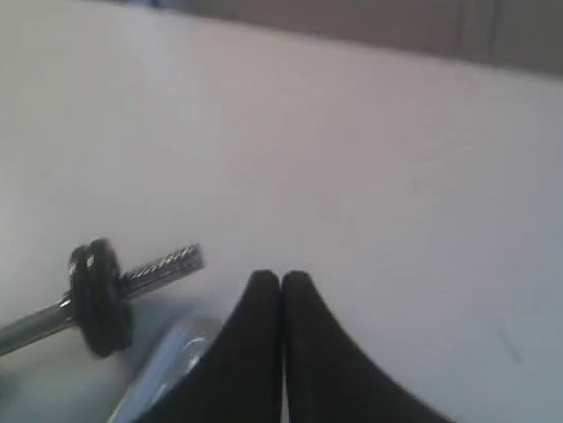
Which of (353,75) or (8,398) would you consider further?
(353,75)

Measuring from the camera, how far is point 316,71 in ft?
1.99

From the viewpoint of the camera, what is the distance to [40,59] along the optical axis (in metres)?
0.73

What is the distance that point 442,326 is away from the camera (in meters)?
0.43

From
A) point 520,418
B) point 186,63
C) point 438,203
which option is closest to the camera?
point 520,418

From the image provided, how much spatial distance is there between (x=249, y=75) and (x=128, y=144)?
16.8cm

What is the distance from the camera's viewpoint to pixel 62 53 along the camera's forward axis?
2.391 ft

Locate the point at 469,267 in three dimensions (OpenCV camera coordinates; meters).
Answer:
(0.160, 0.047, 0.449)

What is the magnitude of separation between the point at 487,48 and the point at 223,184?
1.470 feet

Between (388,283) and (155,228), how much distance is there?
9.39 inches

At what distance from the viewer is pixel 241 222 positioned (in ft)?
1.68

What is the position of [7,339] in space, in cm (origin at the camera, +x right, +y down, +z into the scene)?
(-22.7, 10.6, 43.5)

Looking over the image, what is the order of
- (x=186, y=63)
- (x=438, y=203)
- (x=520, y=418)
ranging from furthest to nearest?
1. (x=186, y=63)
2. (x=438, y=203)
3. (x=520, y=418)

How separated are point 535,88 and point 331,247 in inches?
11.10

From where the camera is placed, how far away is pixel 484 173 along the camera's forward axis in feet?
1.62

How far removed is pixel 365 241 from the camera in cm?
47.7

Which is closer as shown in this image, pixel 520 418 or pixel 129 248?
pixel 520 418

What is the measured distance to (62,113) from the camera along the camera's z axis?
0.66 metres

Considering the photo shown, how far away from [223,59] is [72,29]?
0.28 metres

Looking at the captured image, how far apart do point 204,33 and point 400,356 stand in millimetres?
488

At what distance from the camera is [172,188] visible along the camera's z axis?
0.55 meters

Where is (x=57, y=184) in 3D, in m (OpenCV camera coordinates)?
(-0.257, -0.031, 0.588)

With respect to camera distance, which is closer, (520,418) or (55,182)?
(520,418)
